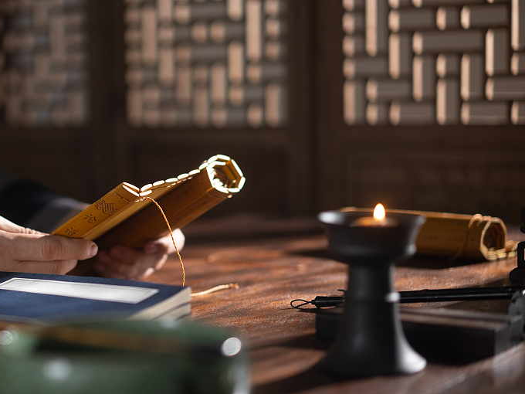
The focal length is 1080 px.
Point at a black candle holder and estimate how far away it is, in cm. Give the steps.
Pixel: (371, 293)
Edges: (368, 212), (371, 375)
Apparent span = sqrt((371 - 368)**2 + (375 - 212)**2) = 163 px
True span ~ 11.7 cm
Depth = focal length * true span / apparent span = 1080 * 11.7 / 163 = 77.5 cm
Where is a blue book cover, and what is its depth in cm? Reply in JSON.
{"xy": [61, 295], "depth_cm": 89.1}
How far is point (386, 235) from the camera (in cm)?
75.0
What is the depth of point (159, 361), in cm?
64.3
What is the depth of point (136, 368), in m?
0.640
